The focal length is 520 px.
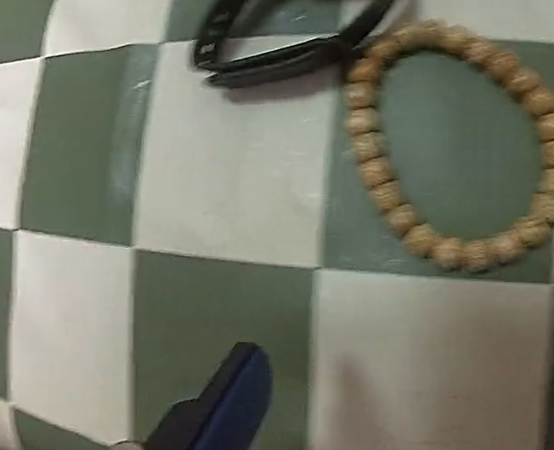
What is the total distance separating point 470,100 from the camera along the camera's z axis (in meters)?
0.157

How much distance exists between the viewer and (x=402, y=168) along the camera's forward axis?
16.5 centimetres

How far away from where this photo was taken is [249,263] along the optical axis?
0.599 feet

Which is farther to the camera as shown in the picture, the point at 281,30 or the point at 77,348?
the point at 77,348

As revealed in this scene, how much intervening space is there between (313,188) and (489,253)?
6.2 cm

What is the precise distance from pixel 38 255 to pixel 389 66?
17.2 cm

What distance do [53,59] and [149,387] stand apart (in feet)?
0.505

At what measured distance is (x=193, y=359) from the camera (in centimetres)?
18.9

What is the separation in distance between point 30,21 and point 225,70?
0.460 ft

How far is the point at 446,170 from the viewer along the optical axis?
0.522 feet

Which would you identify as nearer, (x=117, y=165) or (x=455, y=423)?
(x=455, y=423)

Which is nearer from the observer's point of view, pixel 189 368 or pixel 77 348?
pixel 189 368

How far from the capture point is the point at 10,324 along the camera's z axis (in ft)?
0.751

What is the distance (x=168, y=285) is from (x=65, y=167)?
0.246 ft

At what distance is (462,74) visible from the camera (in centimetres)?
15.9

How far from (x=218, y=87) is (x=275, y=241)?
0.060m

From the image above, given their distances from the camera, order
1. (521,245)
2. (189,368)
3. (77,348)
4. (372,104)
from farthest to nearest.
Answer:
(77,348) → (189,368) → (372,104) → (521,245)

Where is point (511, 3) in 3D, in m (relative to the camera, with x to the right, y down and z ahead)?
(0.076, -0.077, 0.153)

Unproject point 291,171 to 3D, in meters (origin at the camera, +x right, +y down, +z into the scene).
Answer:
(0.005, -0.018, 0.179)

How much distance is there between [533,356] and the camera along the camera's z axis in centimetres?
14.6

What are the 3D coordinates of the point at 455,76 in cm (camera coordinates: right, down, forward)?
(5.7, -4.9, 16.0)

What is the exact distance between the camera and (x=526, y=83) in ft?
0.483

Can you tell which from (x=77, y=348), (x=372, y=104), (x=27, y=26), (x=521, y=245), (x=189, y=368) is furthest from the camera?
(x=27, y=26)
